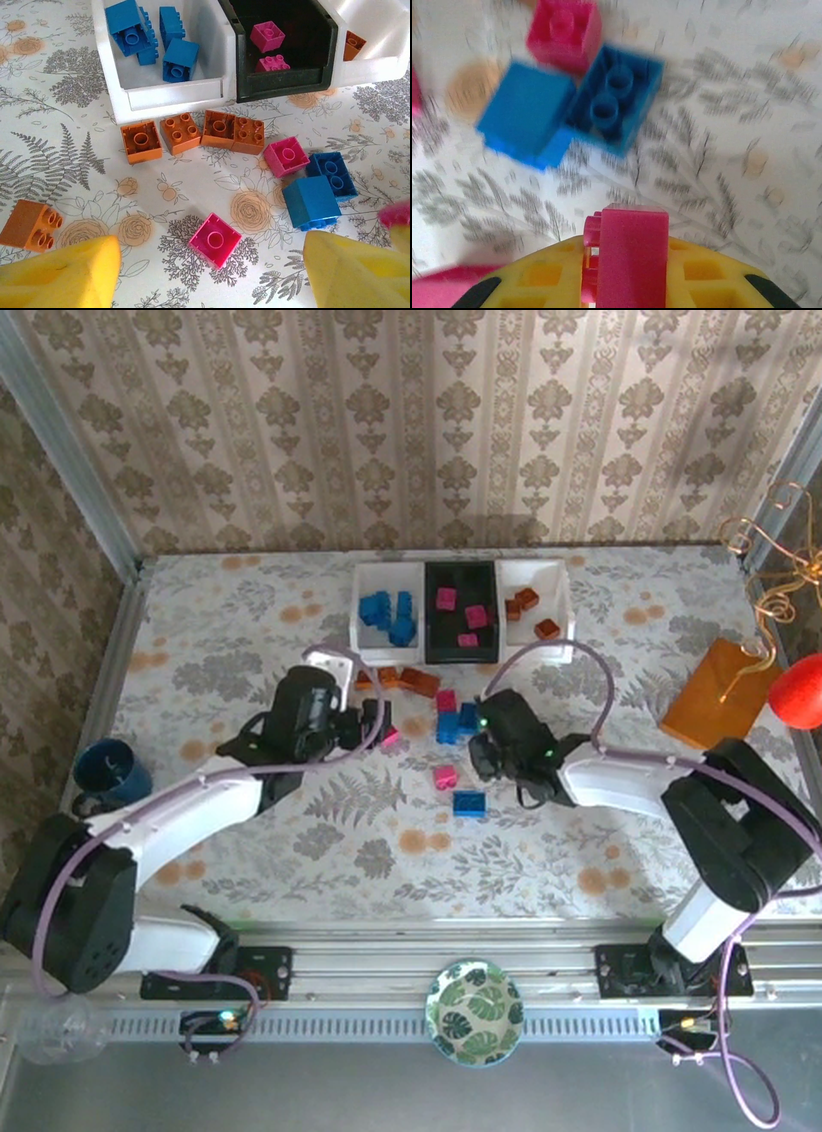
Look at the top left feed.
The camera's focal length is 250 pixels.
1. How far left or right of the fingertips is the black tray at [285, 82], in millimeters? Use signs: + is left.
-83
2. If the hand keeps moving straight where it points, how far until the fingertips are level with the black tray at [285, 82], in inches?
8.2
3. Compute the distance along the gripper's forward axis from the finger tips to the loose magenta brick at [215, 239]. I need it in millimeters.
81
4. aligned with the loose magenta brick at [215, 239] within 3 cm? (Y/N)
N
